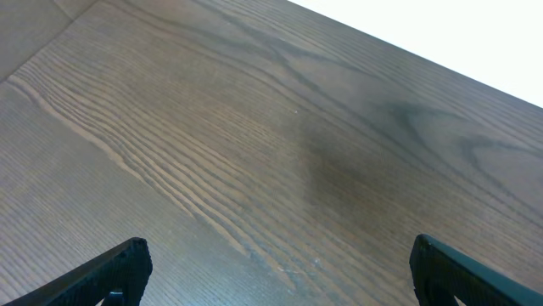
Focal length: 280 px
Work out whether pixel x=225, y=82 or pixel x=448, y=238 is the more distant one.
Answer:
pixel x=225, y=82
camera to pixel x=274, y=48 distance pls
(in cm)
Answer:
40.9 centimetres
How far into the scene is pixel x=355, y=68, counting from the camera in cm?
Answer:
38.7 centimetres
